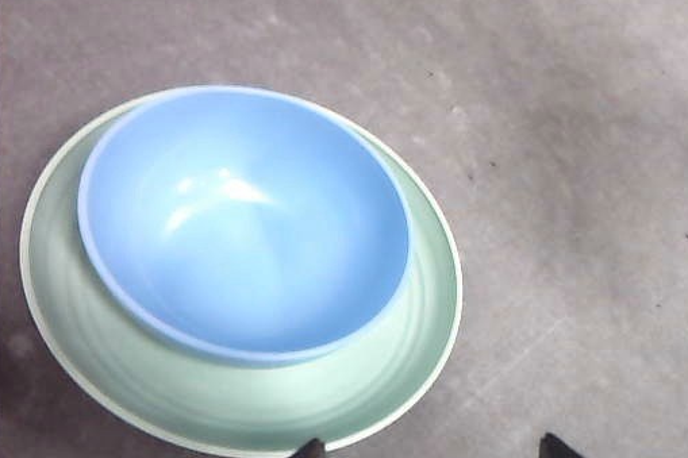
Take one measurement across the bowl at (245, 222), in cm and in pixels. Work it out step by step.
Actual size ≈ 14.7 cm
Edge pixels: (79, 225), (408, 225)
Apparent size = 408 − 79 = 329 px
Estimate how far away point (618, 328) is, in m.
0.40
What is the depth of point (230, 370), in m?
0.28
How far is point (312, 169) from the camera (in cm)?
33.0
